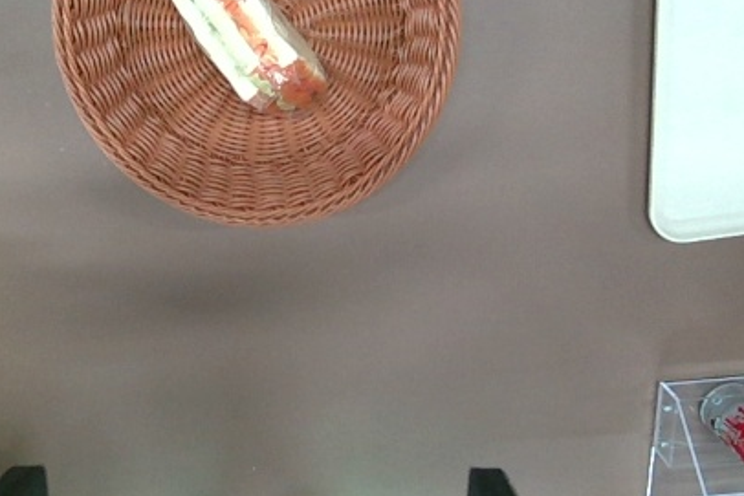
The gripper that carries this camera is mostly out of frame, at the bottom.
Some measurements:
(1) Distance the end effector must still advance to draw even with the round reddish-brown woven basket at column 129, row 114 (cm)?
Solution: Something like 41.6 centimeters.
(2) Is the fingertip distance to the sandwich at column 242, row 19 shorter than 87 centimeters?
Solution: yes
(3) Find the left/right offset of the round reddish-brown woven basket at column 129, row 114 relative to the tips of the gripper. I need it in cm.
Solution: It's 13.3 centimeters to the left.
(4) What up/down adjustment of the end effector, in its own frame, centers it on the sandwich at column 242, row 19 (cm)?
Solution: It's 15.1 centimeters up.
